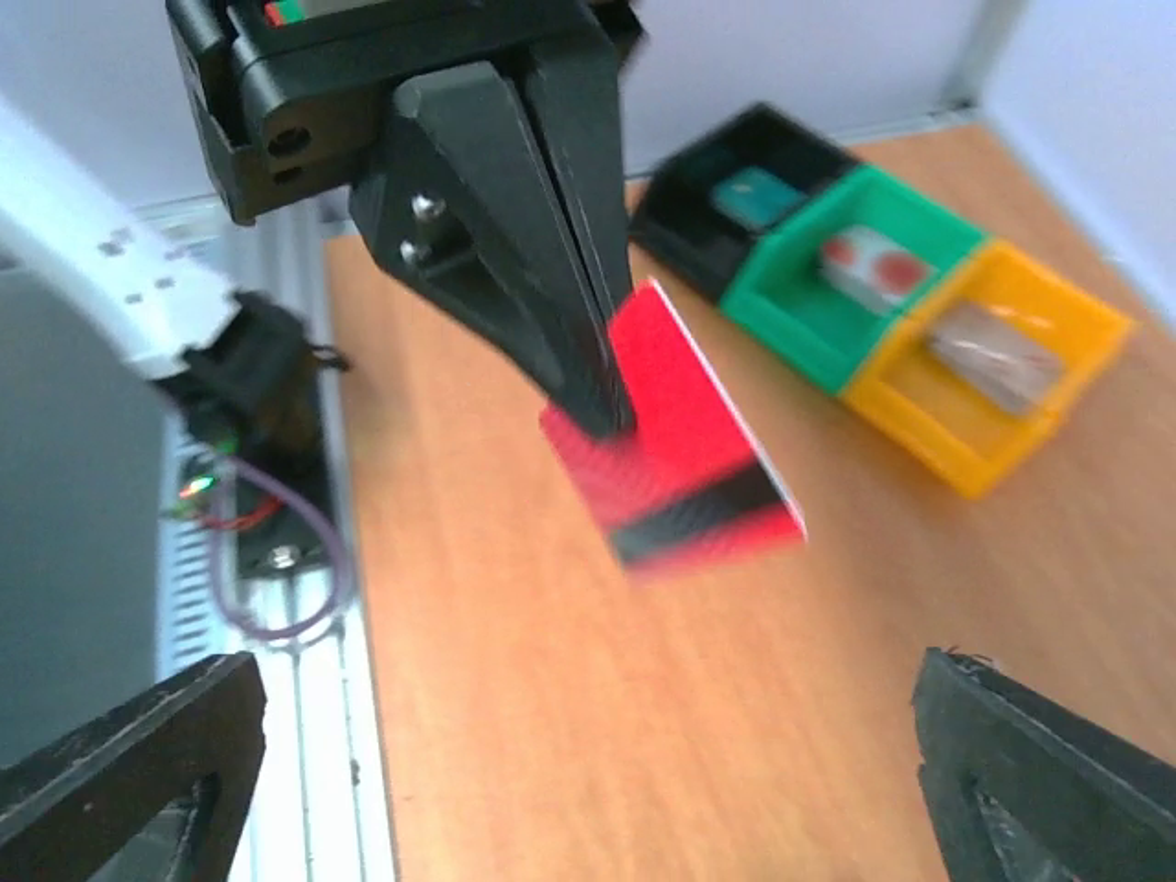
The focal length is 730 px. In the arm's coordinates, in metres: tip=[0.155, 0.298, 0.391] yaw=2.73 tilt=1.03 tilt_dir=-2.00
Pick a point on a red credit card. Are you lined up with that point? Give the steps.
Red credit card: pixel (684, 491)
Where the gripper would land if it went straight down: (574, 855)
Error right in the image: about 0.021 m
Error up in the image: about 0.050 m
Image right, in the arm's axes = (cos(yaw), sin(yaw)) = (cos(2.73), sin(2.73)) = (-0.916, 0.400)
Image up, in the arm's axes = (-sin(yaw), cos(yaw)) = (-0.400, -0.916)
Move = error right * image right + error up * image up = 0.021 * (-0.916, 0.400) + 0.050 * (-0.400, -0.916) = (-0.039, -0.037) m
New position = tip + move = (0.155, 0.298) + (-0.039, -0.037) = (0.116, 0.261) m
Length of the move = sqrt((-0.039)^2 + (-0.037)^2) = 0.054 m
Lined up (within 0.02 m)? 0.054 >= 0.02, so no
